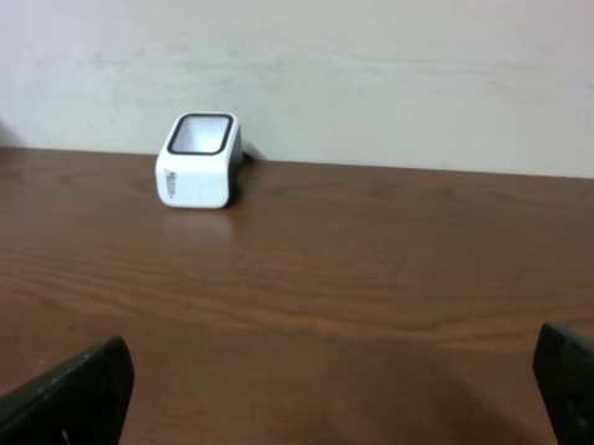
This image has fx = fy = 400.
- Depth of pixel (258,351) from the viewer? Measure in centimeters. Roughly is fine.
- 31 centimeters
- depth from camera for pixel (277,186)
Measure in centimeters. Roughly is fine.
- 56 centimeters
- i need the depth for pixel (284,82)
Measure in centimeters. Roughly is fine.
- 57 centimeters
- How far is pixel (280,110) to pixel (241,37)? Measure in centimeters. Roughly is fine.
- 11 centimeters
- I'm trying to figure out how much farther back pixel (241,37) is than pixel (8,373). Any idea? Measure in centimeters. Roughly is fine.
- 25 centimeters
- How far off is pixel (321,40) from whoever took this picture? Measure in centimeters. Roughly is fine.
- 53 centimeters
